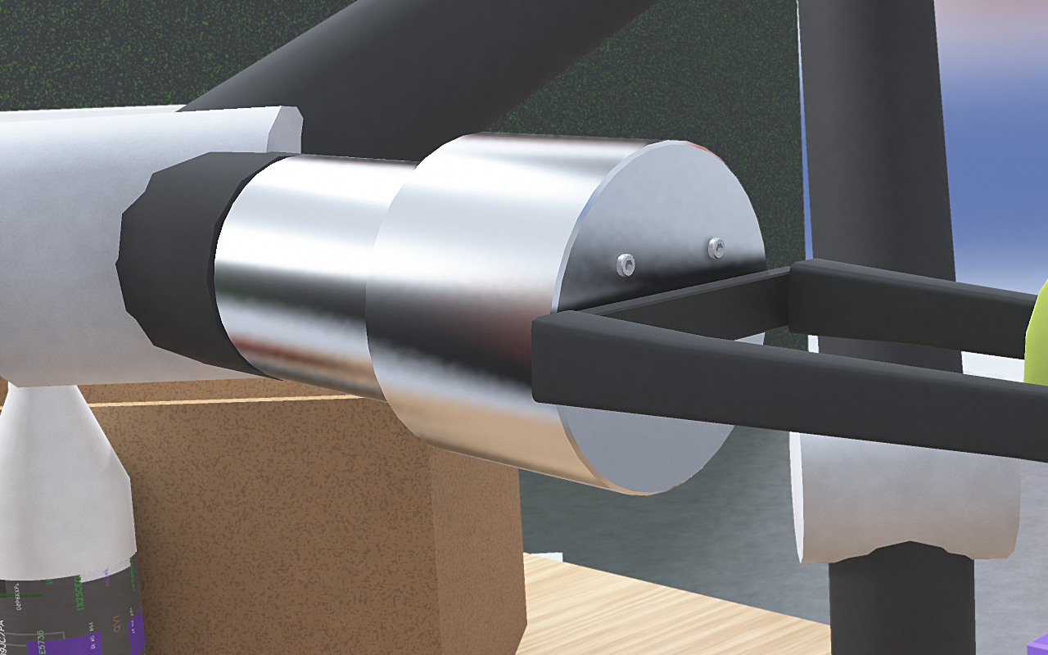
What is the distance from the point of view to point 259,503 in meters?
0.806

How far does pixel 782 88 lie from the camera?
5.803 m

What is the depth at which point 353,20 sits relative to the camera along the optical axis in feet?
1.754

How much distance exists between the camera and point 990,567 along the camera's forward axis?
142.19 inches

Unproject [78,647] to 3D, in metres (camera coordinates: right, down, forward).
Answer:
(-0.216, 0.155, 0.754)

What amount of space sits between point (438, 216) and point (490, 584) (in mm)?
630

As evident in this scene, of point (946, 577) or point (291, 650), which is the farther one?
point (291, 650)

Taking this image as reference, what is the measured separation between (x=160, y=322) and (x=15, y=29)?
11.549 ft

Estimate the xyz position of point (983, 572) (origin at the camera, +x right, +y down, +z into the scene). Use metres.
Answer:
(1.055, 0.563, 3.577)

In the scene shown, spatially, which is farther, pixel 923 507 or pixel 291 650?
pixel 291 650

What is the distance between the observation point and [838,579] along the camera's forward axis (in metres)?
0.705

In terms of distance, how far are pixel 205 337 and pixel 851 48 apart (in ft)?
1.300

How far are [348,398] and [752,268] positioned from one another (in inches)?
17.34

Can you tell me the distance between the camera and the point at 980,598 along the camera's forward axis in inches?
133.53

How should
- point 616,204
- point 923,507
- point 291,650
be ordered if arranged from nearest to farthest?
point 616,204 < point 923,507 < point 291,650

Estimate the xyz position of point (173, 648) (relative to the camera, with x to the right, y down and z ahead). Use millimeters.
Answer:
(-185, 169, 823)

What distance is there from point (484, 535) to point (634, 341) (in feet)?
2.165

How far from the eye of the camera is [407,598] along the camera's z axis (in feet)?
2.631

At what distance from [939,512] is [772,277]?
0.330 meters

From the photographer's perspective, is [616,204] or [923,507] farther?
[923,507]

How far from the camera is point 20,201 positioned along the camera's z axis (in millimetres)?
453

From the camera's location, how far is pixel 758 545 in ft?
12.810

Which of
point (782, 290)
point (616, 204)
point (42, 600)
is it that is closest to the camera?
point (616, 204)
